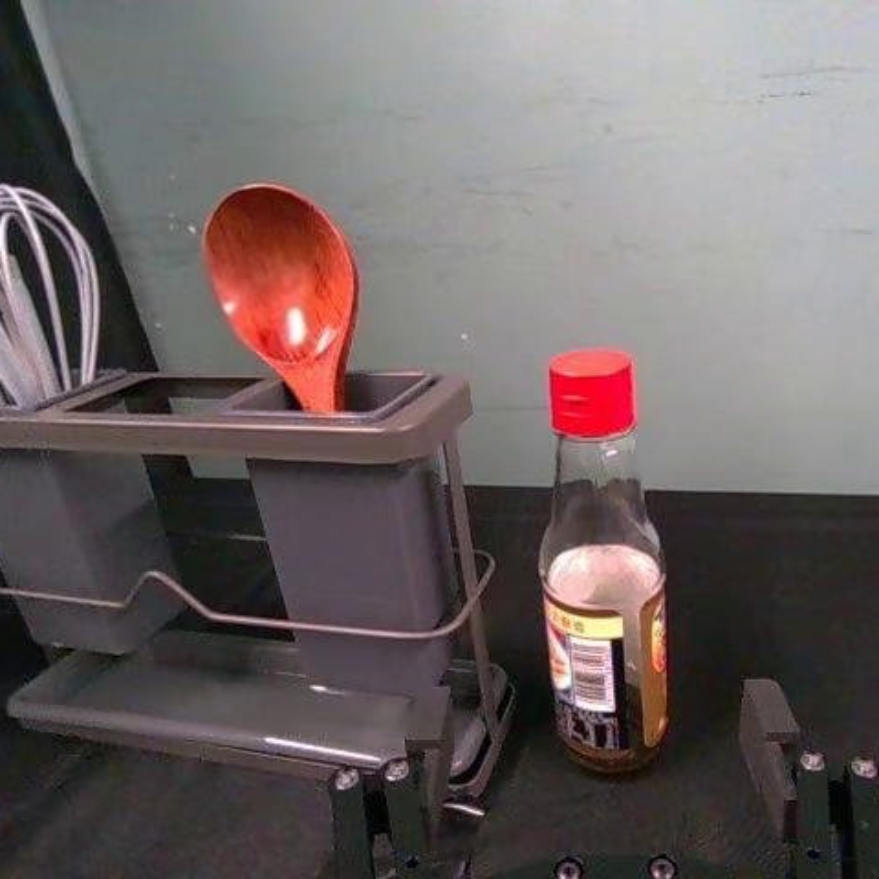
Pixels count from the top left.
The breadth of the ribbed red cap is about 2.8 cm.
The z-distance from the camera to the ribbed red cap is 23.2 cm.
